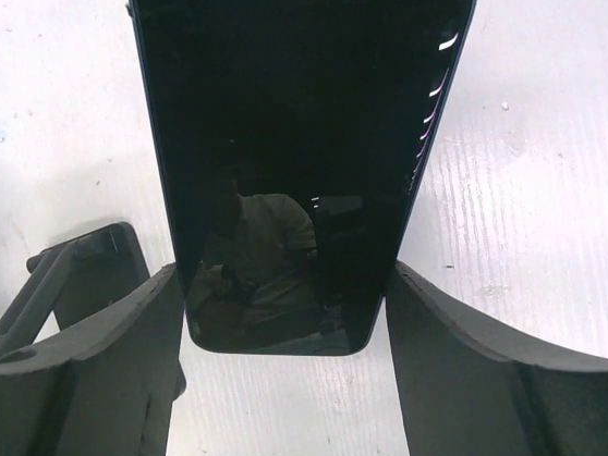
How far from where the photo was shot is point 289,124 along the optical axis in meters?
0.099

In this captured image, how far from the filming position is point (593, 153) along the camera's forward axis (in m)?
0.207

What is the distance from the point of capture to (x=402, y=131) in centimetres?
10.1

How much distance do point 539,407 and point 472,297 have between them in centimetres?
17.9

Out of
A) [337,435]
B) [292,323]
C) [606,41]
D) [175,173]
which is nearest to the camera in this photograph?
[175,173]

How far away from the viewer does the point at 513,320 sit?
0.220 metres

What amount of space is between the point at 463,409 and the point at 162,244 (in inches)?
8.43

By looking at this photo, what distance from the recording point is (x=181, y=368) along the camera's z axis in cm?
25.8

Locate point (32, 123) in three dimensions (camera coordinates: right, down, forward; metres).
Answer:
(-0.178, -0.069, 0.270)

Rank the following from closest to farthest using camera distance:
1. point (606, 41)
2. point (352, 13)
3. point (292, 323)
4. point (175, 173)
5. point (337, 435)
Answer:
point (352, 13) < point (175, 173) < point (292, 323) < point (606, 41) < point (337, 435)

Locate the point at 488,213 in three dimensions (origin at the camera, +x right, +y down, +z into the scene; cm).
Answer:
(9.4, -0.7, 21.8)

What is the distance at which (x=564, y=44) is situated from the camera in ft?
0.675

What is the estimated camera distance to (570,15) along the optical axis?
0.670 feet

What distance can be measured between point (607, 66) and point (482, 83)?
2.18 inches

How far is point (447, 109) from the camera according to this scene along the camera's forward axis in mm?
219

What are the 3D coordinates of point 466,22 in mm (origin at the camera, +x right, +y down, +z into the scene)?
(33, -42, 86)

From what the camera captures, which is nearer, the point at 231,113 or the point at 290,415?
the point at 231,113

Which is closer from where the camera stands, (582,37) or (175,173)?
(175,173)

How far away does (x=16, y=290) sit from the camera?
283mm

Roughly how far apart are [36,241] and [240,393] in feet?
0.553

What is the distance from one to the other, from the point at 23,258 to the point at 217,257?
225mm

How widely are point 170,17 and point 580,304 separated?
0.223 metres

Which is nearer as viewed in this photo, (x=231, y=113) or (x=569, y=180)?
(x=231, y=113)
